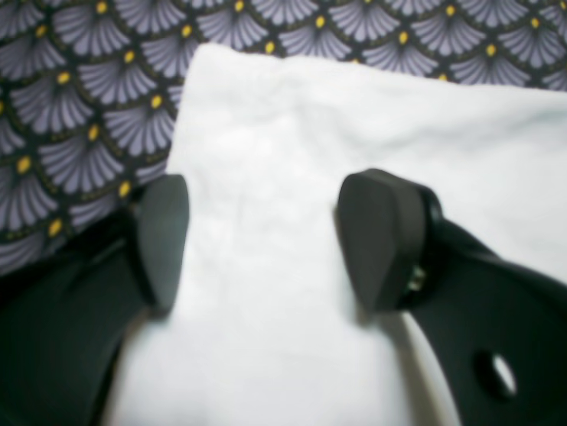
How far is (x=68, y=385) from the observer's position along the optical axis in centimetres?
6.2

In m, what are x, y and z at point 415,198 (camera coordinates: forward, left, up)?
(0.077, -0.031, 0.003)

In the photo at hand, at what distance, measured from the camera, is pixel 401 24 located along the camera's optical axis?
0.499 feet

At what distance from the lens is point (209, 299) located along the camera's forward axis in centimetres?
11.1

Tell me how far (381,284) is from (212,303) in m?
0.06

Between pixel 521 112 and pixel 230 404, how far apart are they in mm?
162

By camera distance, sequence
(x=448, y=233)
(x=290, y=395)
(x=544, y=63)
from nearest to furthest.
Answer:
(x=448, y=233)
(x=290, y=395)
(x=544, y=63)

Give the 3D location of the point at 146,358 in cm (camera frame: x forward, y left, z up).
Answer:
(10.6, 4.6, -4.9)

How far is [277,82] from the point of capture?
0.445 feet

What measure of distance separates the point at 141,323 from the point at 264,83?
0.10 metres

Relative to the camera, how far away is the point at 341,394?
4.11 inches

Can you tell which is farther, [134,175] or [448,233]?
[134,175]

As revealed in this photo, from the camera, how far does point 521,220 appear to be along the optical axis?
125 millimetres

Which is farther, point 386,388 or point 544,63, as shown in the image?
point 544,63

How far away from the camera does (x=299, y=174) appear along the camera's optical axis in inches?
4.99

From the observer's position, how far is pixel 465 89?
0.14m

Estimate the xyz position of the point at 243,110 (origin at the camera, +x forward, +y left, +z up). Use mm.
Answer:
(134, 17, 43)

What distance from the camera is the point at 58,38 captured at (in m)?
0.14

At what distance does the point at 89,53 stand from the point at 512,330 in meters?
0.18

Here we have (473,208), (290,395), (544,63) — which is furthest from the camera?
(544,63)

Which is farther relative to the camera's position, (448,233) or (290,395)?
(290,395)

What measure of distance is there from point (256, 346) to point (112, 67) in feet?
0.43

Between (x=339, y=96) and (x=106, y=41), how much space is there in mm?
109
